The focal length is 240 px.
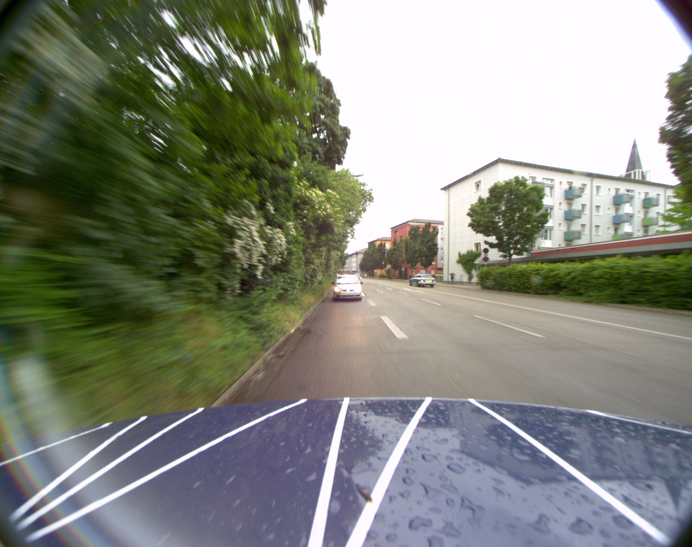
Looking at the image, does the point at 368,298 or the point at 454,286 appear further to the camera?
the point at 454,286

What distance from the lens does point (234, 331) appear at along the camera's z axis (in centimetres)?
495

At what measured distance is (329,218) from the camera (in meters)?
11.4

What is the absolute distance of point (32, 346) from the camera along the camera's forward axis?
1.70 metres

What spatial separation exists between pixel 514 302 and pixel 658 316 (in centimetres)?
487

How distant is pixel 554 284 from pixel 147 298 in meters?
21.0

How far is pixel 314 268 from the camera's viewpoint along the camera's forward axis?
13.0 m

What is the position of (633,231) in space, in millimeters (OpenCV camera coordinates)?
(42242, -6606, 35935)

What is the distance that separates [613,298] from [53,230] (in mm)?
19794

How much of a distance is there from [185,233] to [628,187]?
55296 millimetres

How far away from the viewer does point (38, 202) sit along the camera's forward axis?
2.31 meters

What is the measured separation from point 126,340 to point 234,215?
3199mm

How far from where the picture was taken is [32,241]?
2.11 meters

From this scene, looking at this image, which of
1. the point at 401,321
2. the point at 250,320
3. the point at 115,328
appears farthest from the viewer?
the point at 401,321

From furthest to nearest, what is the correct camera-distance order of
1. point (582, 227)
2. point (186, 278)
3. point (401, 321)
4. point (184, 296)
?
point (582, 227) → point (401, 321) → point (186, 278) → point (184, 296)

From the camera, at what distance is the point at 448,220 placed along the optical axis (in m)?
38.2

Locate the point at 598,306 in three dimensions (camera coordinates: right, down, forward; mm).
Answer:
(13139, 1588, 12719)

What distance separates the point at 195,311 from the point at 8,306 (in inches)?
99.3

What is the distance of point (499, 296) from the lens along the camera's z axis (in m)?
16.9

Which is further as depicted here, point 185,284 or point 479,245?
point 479,245

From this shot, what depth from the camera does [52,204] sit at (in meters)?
2.42

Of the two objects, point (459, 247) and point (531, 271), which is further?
point (459, 247)

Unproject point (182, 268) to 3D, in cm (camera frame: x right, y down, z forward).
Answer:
(-271, -12, 399)
